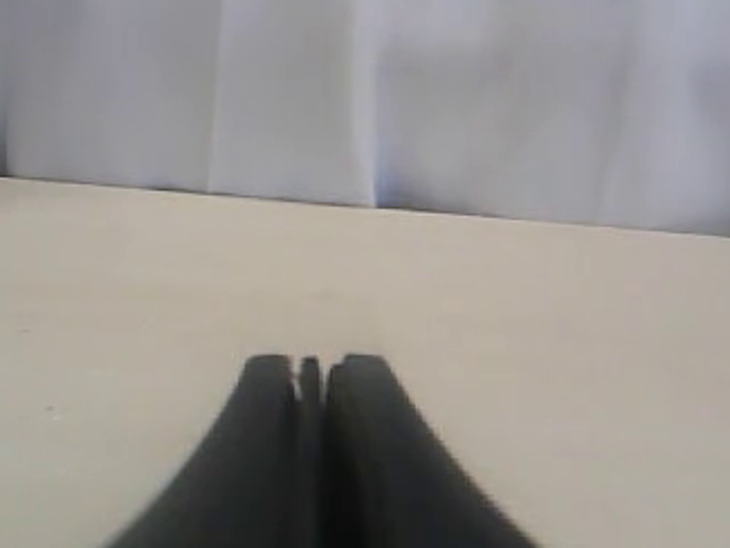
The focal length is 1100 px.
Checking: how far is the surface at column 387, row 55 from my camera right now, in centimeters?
65.9 centimeters

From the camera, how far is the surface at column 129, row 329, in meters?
0.557 meters

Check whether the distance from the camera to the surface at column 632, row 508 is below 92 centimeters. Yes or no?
Yes

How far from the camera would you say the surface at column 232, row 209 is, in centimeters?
68.7 centimeters

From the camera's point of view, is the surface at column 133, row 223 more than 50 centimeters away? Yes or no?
Yes

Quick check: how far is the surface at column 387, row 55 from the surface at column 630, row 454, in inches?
11.4 inches

